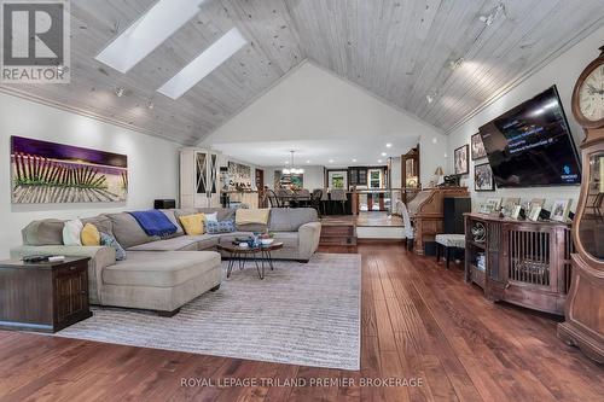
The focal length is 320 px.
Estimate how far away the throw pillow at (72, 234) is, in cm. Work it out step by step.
Edges: (72, 219), (72, 245)
True span ≈ 27.7 cm
Span in the image = 245 − 219 = 26 px
Distance from the camera = focal length × true span / span in the image = 320 × 27.7 / 26 = 340.9 cm
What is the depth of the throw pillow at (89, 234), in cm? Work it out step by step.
Edges: (90, 223), (90, 246)
True span ≈ 24.1 cm
Span in the image = 246 − 223 = 23 px
Distance from the camera = focal length × true span / span in the image = 320 × 24.1 / 23 = 335.3 cm
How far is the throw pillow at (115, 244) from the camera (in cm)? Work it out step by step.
Edges: (100, 232), (125, 259)
True span ≈ 38.6 cm
Span in the image = √((125 − 100)² + (259 − 232)²) = 37 px
Distance from the camera = focal length × true span / span in the image = 320 × 38.6 / 37 = 333.8 cm
